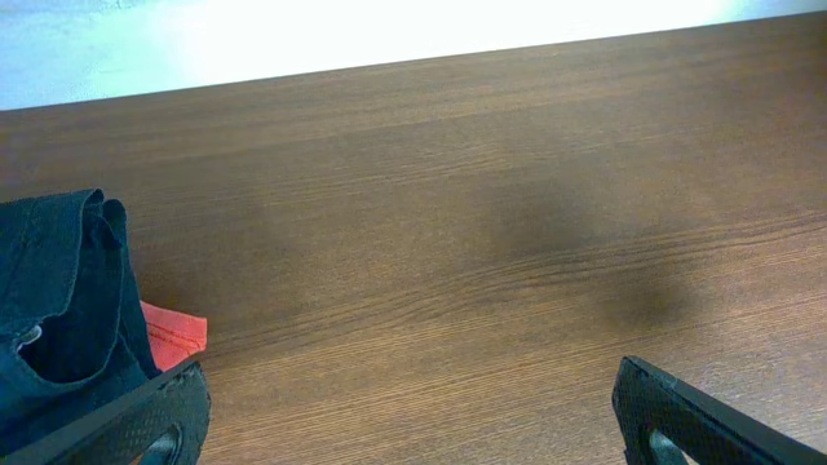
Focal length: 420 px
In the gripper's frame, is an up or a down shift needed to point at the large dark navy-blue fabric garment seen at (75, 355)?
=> down
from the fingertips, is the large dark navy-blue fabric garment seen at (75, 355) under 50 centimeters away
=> yes
